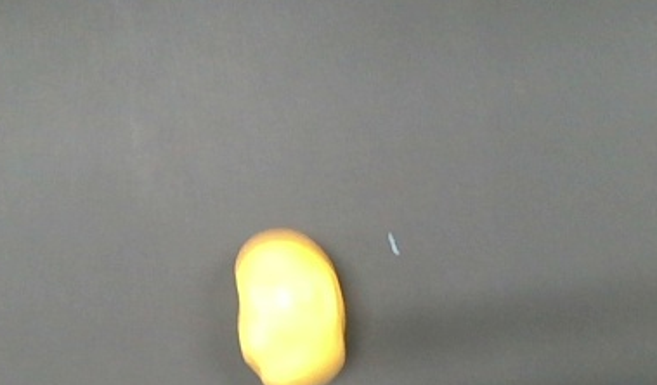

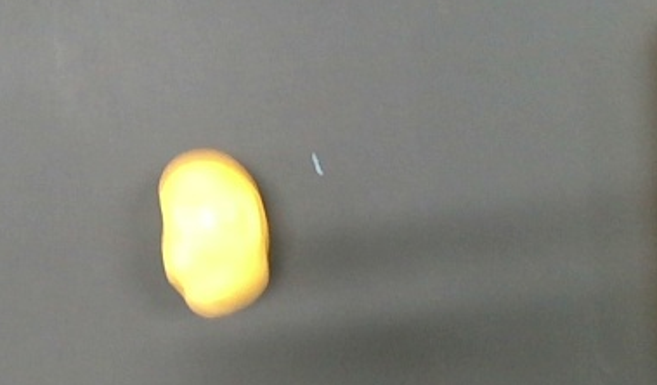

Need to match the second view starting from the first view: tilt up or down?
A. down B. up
A
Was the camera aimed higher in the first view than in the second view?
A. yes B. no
A
